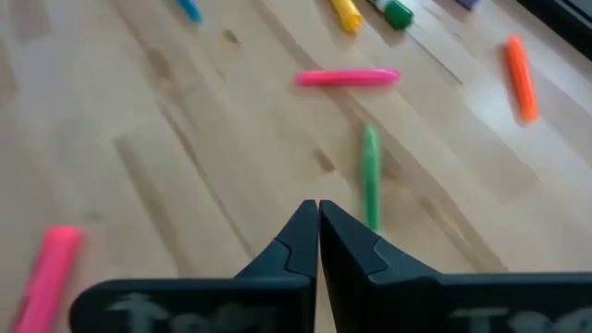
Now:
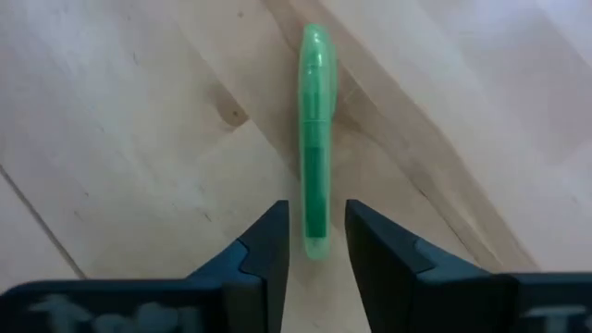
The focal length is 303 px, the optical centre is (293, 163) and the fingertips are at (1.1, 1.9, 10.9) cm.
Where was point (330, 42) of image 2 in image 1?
[377, 132]
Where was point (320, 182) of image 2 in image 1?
[375, 202]
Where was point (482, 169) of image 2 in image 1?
[463, 204]
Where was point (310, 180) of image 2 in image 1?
[370, 201]
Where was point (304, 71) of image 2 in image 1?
[364, 146]
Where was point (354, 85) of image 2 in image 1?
[391, 156]
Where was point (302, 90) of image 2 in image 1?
[366, 156]
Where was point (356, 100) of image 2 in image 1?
[393, 164]
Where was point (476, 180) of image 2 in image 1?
[460, 210]
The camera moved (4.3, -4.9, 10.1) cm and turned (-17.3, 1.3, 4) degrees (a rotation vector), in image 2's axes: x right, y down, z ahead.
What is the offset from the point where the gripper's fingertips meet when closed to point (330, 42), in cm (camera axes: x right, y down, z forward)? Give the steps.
Same point in image 1: (377, 132)
Lens distortion: small
With the camera's turn undone = (377, 132) rotated by (17.3, -1.3, -4) degrees = (370, 28)
Parallax in x = 370 − 330 = 40 px
Pixels from centre = 370 − 293 = 77 px
Depth = (focal length × move right − pixels from centre × move ahead) / parallax = (303 × 4.3 − 77 × 10.1) / 40 = (1302.9 − 777.7) / 40 = 525.2 / 40 = 13.1 cm
Right of the camera = (x − centre x) × depth / focal length = (330 − 293) × 13.1 / 303 = 1.6 cm
Down from the camera = (y − centre y) × depth / focal length = (42 − 163) × 13.1 / 303 = -5.2 cm
From the fingertips = (right, down, depth) − fingertips = (1.6, -5.2, 13.1) − (1.1, 1.9, 10.9) = (0.5, -7.1, 2.2) cm
If I closed now, would that point be between the fingertips? no
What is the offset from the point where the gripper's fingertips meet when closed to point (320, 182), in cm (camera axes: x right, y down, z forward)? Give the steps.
Same point in image 1: (375, 202)
Lens distortion: small
With the camera's turn undone = (375, 202) rotated by (17.3, -1.3, -4) degrees = (368, 104)
Parallax in y = 104 − 182 = -78 px
Pixels from centre = 104 − 163 = -59 px
Depth = (focal length × move down − pixels from centre × move ahead) / parallax = (303 × (-4.9) − (-59) × 10.1) / (-78) = (-1484.7 − (-595.9)) / (-78) = -888.8 / (-78) = 11.4 cm
Right of the camera = (x − centre x) × depth / focal length = (320 − 293) × 11.4 / 303 = 1.0 cm
Down from the camera = (y − centre y) × depth / focal length = (182 − 163) × 11.4 / 303 = 0.7 cm
From the fingertips = (right, down, depth) − fingertips = (1.0, 0.7, 11.4) − (1.1, 1.9, 10.9) = (-0.1, -1.2, 0.5) cm
If I closed now, would that point be between the fingertips? maybe
